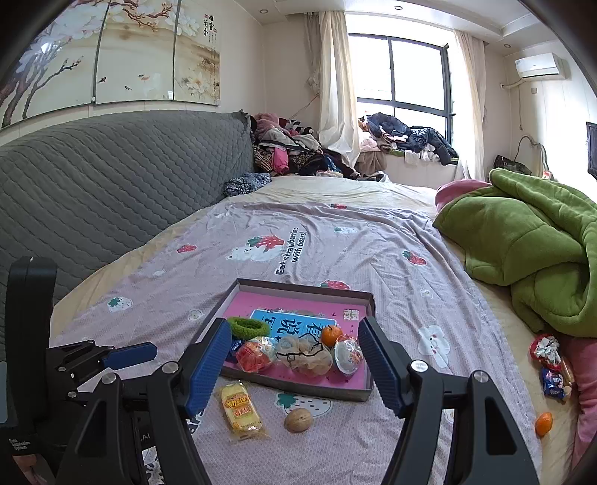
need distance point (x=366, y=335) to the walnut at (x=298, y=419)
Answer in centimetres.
roughly 21.0 cm

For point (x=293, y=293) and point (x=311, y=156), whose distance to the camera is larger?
point (x=311, y=156)

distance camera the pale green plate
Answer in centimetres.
not in view

